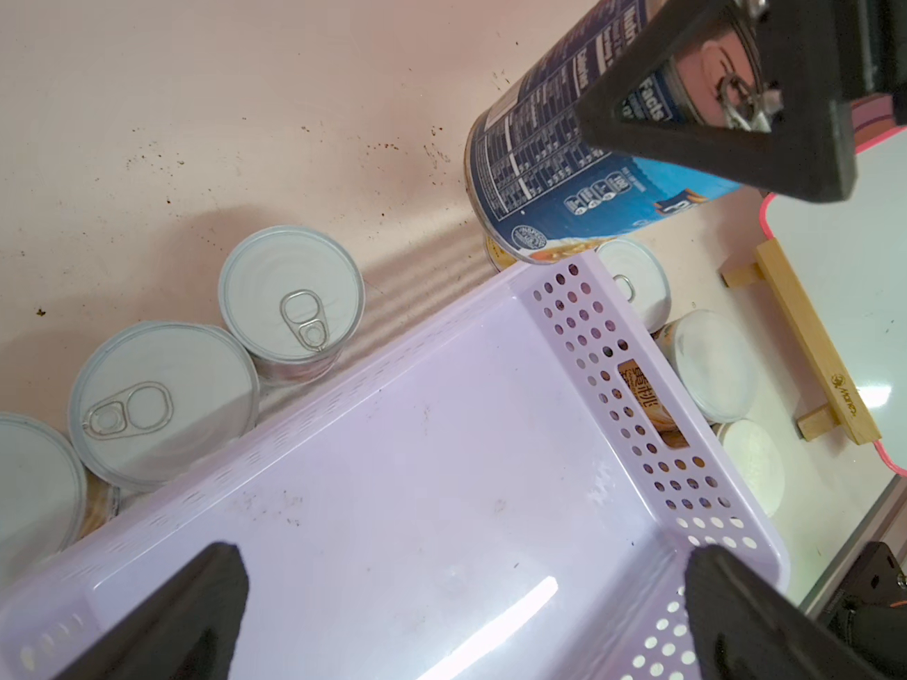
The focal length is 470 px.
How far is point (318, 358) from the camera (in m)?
0.248
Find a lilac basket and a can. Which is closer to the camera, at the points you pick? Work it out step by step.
Lilac basket: pixel (463, 515), depth ≈ 31.0 cm
Can: pixel (291, 281), depth ≈ 25.5 cm
Depths: 25.5 < 31.0
Closer: can
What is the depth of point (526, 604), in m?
0.307
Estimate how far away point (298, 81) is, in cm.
36.9
